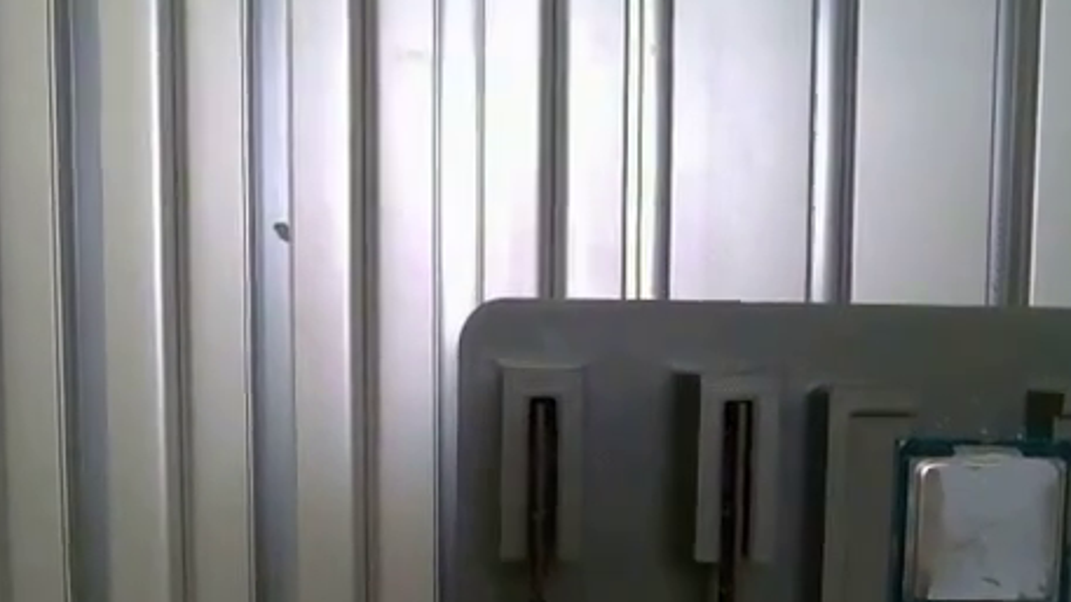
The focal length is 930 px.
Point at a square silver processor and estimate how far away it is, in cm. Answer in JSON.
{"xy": [987, 507], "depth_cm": 18.1}
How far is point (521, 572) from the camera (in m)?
0.189
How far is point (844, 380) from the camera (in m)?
0.187
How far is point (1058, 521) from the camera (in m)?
0.182
